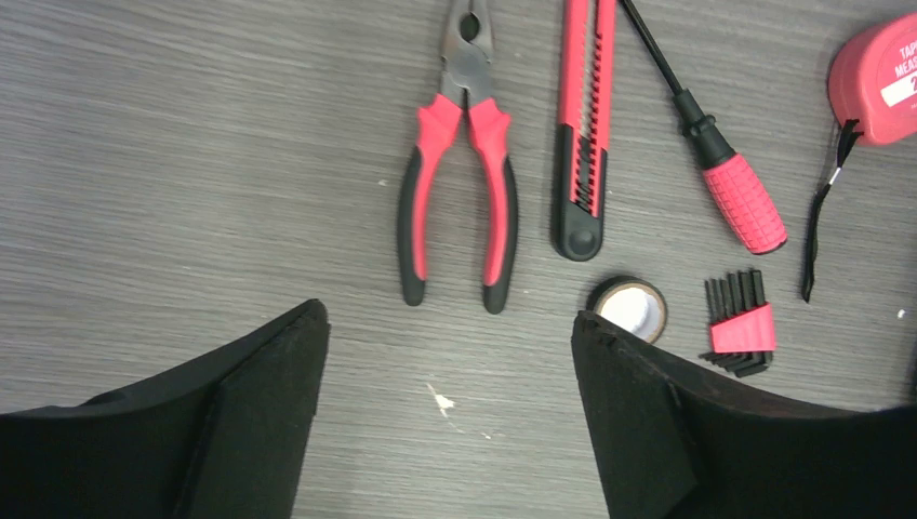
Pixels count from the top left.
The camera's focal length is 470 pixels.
Are my jaws positioned on the left of the black strap at [848, 135]?
a. Yes b. No
a

Toward which side of the frame must the red-handled pliers at [466, 91] be moved to get to the red-handled screwdriver at [733, 184]? Select left or right.
a. left b. right
b

If the camera-carrying gripper advances 6 centimeters, do the fingertips travel past the point even with the red-handled screwdriver at [733, 184]?
a. No b. Yes
a

